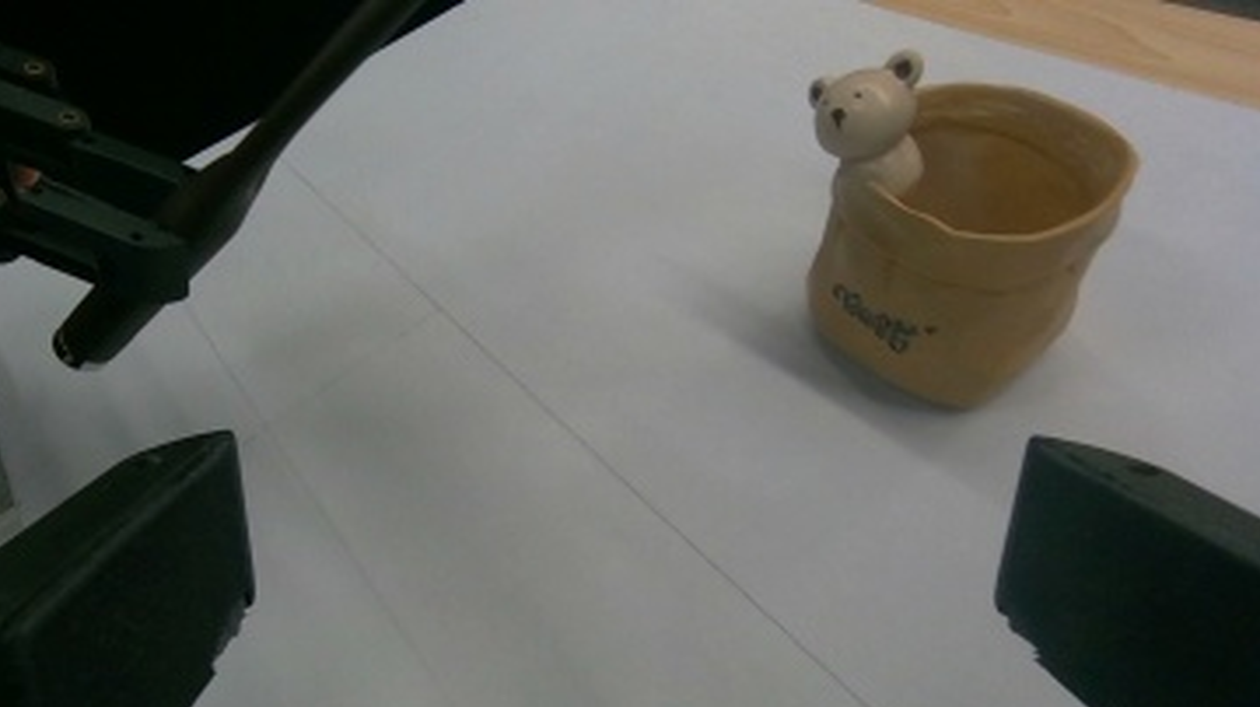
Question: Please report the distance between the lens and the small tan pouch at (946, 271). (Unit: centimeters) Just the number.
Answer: 21.5

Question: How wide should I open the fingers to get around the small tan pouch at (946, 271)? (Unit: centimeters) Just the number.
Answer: 6.9

